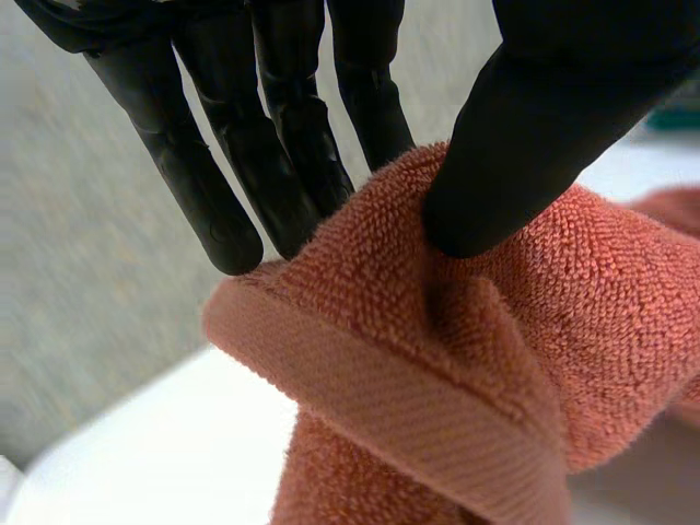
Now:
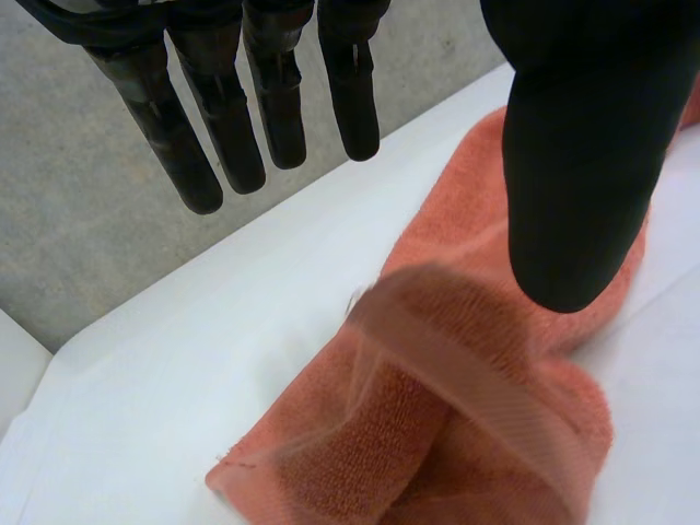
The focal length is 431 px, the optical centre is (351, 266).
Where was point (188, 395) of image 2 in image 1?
out of view
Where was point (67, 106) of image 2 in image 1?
[57, 236]
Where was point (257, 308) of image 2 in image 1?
[229, 455]
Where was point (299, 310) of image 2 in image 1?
[268, 465]
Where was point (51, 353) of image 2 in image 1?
[22, 471]
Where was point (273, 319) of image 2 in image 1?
[244, 473]
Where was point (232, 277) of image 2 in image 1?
[208, 405]
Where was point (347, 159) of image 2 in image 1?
hidden
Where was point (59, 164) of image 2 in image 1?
[46, 288]
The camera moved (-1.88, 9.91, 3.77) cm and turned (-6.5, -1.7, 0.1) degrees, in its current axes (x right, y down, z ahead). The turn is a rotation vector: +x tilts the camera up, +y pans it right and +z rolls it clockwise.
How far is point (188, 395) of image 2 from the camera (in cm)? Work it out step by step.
Same point in image 1: out of view, so can't triangulate
Depth ≈ 34.9 cm
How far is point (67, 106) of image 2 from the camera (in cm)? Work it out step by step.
Same point in image 1: (57, 236)
Lens distortion: small
Without the rotation = (57, 236) rotated by (6.5, 1.7, -0.1) degrees = (71, 188)
Parallax in y = 188 - 106 = 82 px
Pixels from centre = 188 - 266 = -78 px
Depth = (focal length × move down - pixels from centre × move ahead) / parallax = (431 × 9.91 - (-78) × 3.77) / 82 = (4271.21 - (-294.06)) / 82 = 4565.27 / 82 = 55.7 cm
